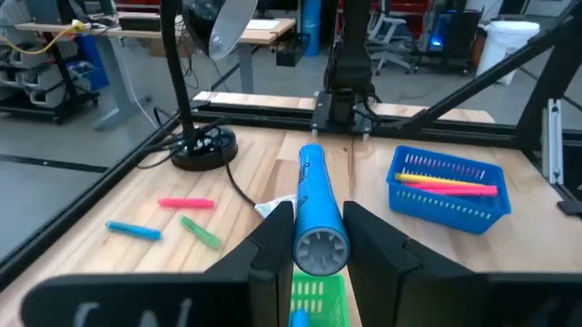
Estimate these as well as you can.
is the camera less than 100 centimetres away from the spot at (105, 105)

No.

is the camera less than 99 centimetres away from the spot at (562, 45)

Yes.

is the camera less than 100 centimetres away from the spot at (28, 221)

No.

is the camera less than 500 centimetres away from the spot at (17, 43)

Yes.

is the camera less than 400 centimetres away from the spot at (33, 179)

Yes.

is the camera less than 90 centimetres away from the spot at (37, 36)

No.

